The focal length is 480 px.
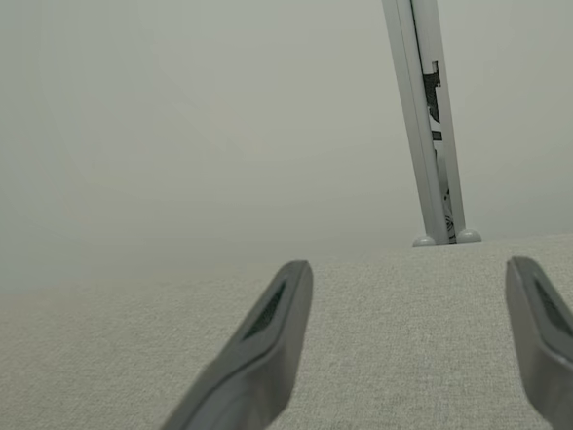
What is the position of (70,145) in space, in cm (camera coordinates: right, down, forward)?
(-33.8, -11.0, 87.3)

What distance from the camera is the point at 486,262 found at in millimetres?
382

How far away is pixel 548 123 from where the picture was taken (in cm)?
60.4

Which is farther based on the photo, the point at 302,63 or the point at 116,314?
the point at 302,63

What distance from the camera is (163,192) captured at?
85.2 centimetres

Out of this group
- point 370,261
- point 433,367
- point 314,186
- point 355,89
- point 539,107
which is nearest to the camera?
point 433,367

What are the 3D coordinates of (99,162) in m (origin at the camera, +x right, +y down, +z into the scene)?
(-0.293, -0.084, 0.868)

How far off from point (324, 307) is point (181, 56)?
504 millimetres

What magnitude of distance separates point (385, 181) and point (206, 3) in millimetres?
345

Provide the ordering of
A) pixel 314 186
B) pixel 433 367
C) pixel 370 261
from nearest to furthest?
pixel 433 367, pixel 370 261, pixel 314 186

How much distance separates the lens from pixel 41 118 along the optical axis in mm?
869

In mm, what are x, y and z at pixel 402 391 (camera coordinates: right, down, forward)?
(64, 100, 263)

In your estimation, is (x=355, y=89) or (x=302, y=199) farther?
(x=302, y=199)

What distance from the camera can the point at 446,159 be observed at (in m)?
0.68

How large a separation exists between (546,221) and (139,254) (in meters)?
0.69

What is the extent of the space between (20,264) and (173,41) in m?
0.55

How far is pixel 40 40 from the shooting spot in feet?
2.66

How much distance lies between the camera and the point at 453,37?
2.008 feet

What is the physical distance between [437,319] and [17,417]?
0.957 ft

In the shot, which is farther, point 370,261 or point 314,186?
point 314,186

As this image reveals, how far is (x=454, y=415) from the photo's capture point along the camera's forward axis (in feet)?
0.77

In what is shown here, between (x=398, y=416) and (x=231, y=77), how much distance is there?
58.9cm

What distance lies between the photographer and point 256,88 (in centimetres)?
72.6
